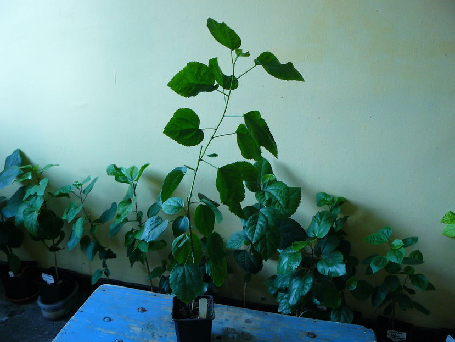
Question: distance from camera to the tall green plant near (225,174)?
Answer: 3.4 feet.

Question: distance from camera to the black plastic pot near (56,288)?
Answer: 5.6 feet.

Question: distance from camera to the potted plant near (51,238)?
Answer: 5.5 feet.

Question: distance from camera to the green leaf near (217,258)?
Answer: 3.6 feet.

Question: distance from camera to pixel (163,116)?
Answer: 5.0 feet.

